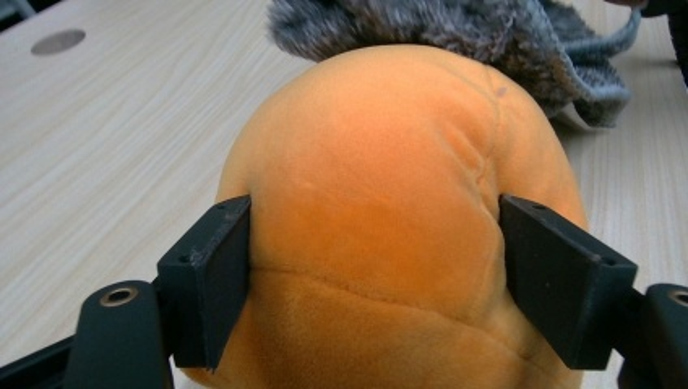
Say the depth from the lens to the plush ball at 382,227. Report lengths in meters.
0.078
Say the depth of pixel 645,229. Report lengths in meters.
0.165
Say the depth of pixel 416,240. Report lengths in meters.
0.078
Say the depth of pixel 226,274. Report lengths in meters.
0.071
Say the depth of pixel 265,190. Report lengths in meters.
0.087
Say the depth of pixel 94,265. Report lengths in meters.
0.178
